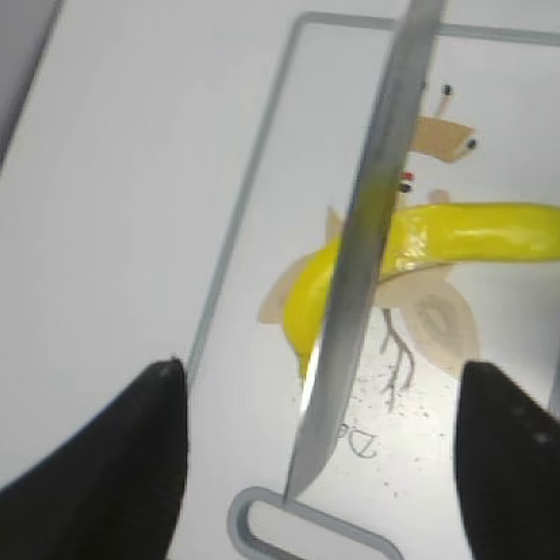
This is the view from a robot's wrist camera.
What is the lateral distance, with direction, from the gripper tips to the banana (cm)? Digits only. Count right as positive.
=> +9.3
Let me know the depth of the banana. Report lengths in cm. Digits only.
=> 36.8
